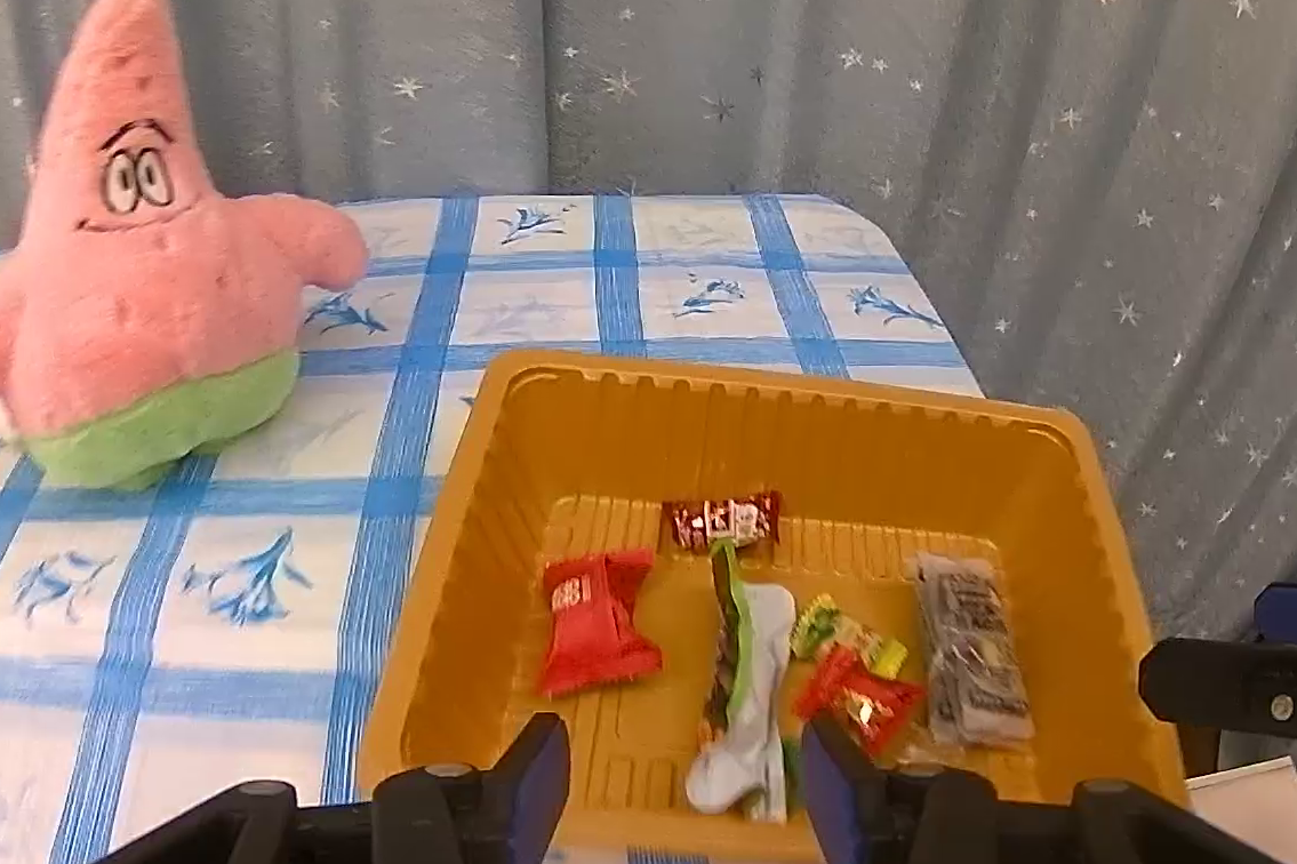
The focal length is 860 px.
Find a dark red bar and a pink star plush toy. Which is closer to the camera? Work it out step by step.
Dark red bar: pixel (725, 522), depth ≈ 37.6 cm
Pink star plush toy: pixel (139, 282), depth ≈ 30.8 cm
Comparison: 30.8 < 37.6
Closer to the camera: pink star plush toy
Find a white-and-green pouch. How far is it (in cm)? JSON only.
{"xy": [745, 677], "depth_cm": 31.5}
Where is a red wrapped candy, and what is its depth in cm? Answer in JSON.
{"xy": [593, 622], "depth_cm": 32.6}
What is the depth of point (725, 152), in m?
0.69
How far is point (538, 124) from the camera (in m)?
0.60
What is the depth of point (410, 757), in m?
0.25
